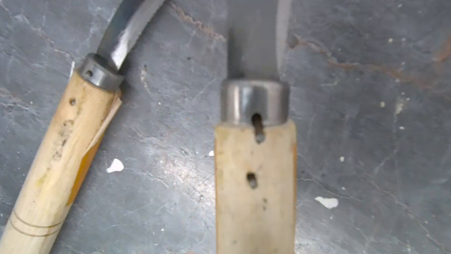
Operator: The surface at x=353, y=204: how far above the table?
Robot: Its height is 0.000m.
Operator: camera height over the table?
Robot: It's 0.129m up.
